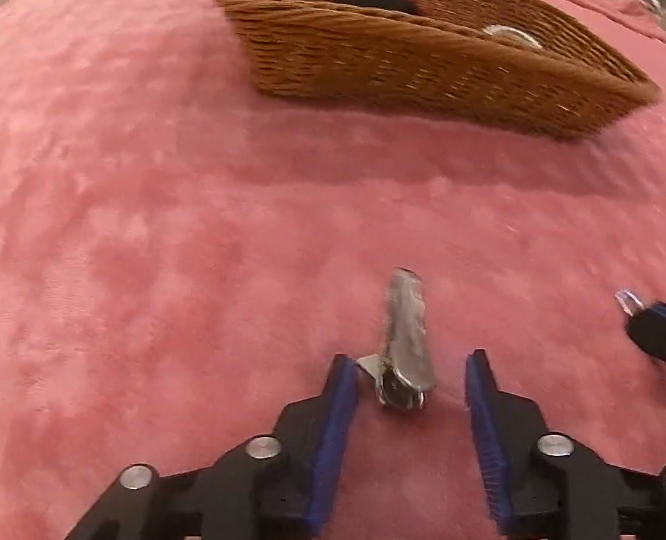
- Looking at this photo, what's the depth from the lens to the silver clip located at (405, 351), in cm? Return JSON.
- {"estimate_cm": 12.5}
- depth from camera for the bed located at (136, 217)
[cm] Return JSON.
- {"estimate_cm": 15.5}
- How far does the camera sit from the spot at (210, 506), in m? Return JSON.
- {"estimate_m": 0.067}
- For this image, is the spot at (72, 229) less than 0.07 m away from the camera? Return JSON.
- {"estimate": false}
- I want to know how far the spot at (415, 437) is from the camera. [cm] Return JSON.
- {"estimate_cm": 11.7}
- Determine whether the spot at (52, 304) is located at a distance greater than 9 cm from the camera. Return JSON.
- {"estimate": true}
